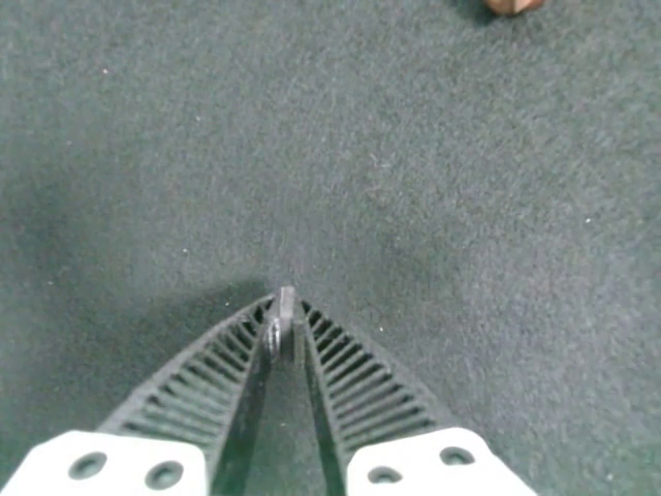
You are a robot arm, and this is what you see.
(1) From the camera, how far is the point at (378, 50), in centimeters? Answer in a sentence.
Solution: The z-distance from the camera to the point at (378, 50) is 13.2 cm.
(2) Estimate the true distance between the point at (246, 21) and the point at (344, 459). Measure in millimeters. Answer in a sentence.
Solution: The distance of the point at (246, 21) from the point at (344, 459) is about 121 mm.
